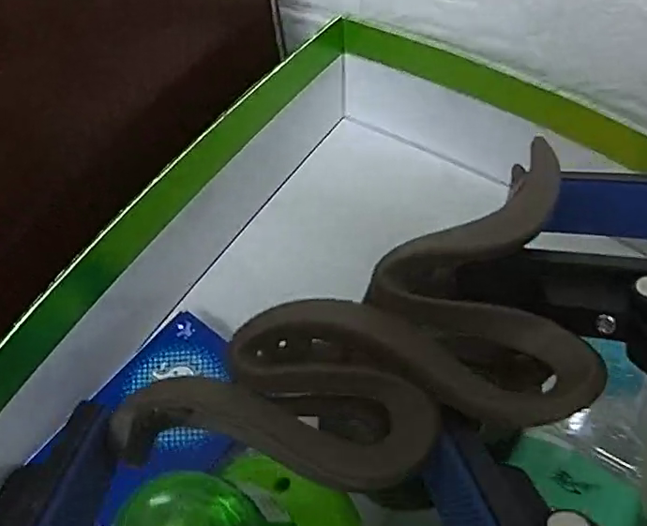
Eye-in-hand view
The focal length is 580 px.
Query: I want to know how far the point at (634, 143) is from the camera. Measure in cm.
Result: 21.9
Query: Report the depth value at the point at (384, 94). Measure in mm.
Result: 282
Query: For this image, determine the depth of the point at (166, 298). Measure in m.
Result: 0.233
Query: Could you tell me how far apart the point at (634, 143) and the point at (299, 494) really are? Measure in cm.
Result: 19.4
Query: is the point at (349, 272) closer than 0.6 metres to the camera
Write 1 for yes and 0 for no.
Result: 1
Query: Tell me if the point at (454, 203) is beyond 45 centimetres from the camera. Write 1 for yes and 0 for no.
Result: 0
